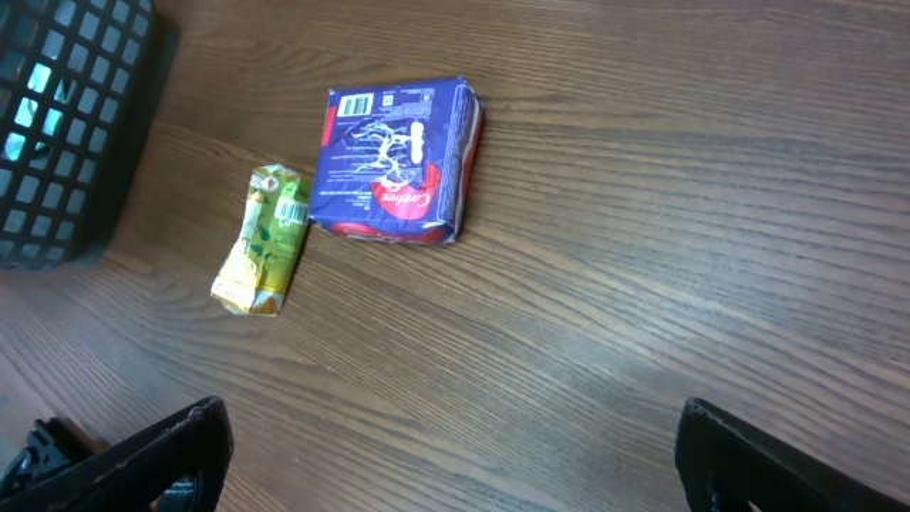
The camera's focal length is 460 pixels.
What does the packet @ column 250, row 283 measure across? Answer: I'd say 5.0 cm.
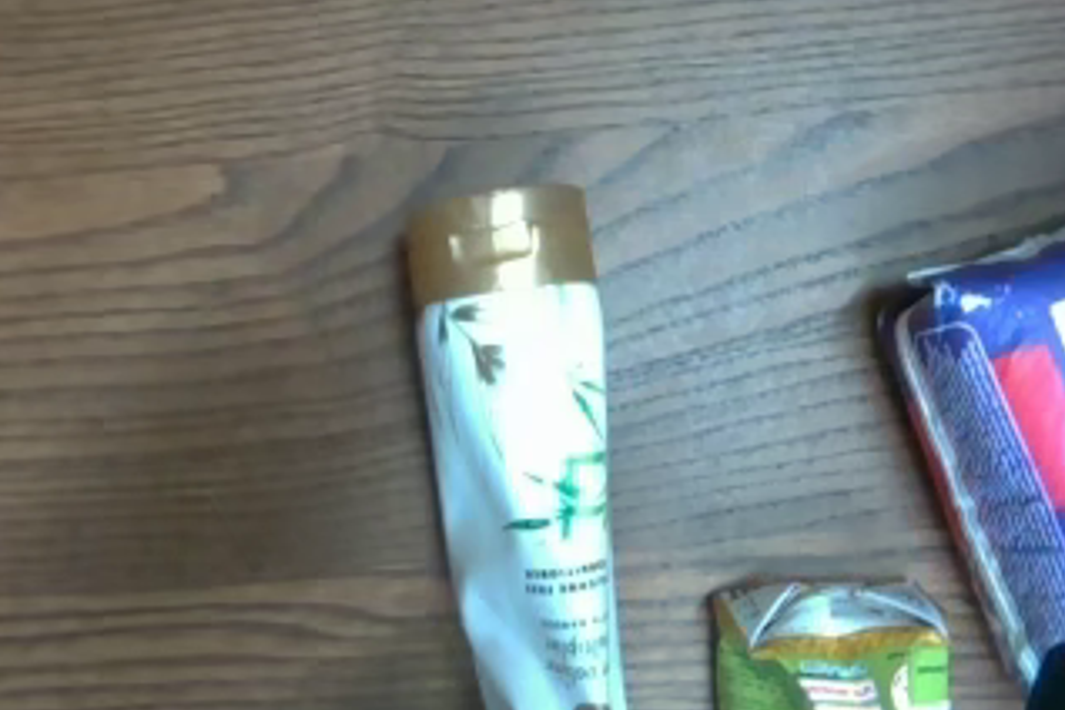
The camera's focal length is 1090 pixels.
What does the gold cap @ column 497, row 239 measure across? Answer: I'd say 2.5 cm.
